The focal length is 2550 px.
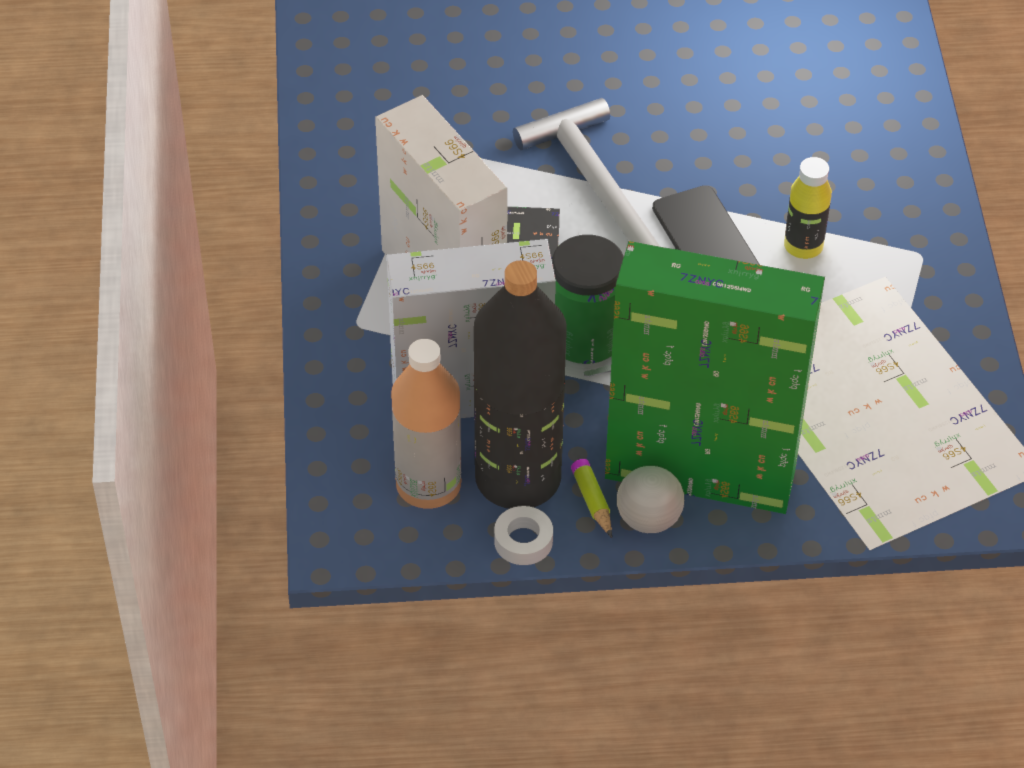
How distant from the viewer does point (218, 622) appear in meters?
3.544

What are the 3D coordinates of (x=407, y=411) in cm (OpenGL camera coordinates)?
(-10.0, -2.6, -245.1)

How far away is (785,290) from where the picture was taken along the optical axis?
7.706 feet

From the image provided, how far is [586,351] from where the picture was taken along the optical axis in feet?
8.717

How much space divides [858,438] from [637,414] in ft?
0.877

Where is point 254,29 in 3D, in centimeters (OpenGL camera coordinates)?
(-43.3, 59.6, -428.8)

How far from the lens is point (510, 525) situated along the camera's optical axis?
2534 mm

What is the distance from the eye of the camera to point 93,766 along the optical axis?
340.0 centimetres

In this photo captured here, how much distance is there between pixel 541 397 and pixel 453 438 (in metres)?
0.115

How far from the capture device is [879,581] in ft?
11.792

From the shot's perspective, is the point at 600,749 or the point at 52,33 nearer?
the point at 600,749

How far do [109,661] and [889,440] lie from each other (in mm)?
1330

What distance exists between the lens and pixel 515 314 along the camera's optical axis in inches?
93.00

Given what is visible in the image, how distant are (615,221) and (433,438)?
439mm

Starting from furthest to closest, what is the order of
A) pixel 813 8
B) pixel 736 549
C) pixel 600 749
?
pixel 600 749 > pixel 813 8 > pixel 736 549

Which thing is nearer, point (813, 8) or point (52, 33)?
point (813, 8)

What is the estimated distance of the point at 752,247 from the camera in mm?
2785
